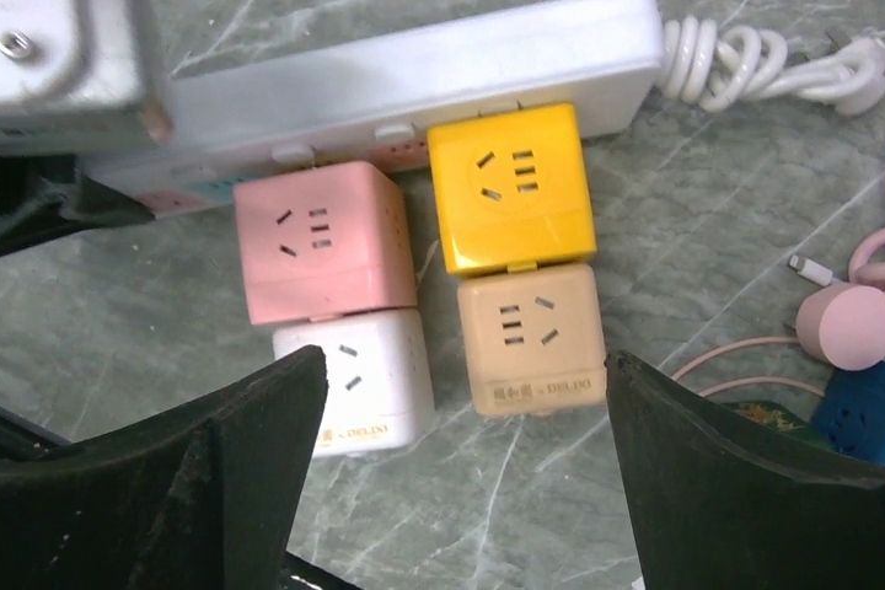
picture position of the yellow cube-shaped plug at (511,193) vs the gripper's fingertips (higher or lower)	Higher.
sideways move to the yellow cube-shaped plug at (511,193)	Right: 1.6 cm.
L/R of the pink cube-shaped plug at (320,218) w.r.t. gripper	Left.
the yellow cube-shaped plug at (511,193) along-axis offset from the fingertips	8.3 cm.
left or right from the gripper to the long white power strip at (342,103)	Left.
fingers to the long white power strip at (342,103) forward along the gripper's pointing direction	10.1 cm.
